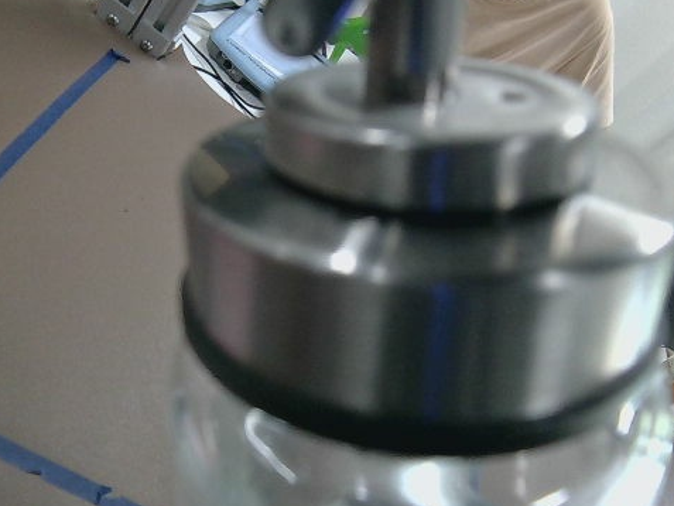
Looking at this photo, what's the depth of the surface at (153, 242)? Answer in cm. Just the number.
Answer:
42
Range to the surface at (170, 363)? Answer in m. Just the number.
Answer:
0.37
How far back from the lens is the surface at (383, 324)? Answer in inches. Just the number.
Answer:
10
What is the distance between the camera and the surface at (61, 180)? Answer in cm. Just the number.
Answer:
40
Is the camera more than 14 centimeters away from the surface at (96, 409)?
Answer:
Yes
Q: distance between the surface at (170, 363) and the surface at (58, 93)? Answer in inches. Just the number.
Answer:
9
